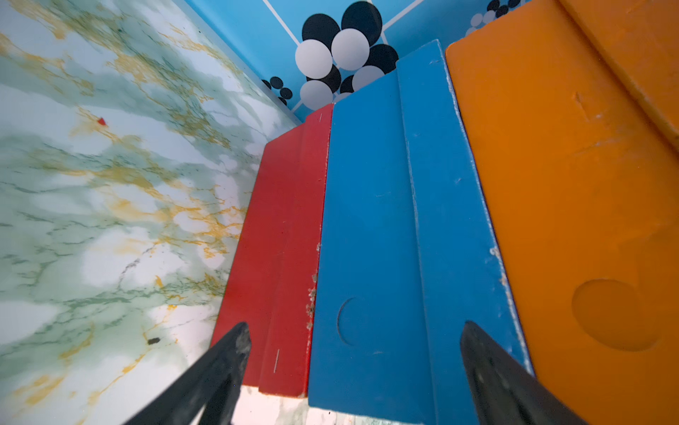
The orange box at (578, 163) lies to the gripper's right.
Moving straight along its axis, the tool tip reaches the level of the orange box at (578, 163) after 0.050 m.
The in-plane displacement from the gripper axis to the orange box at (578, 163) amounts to 0.112 m to the right and 0.050 m up.
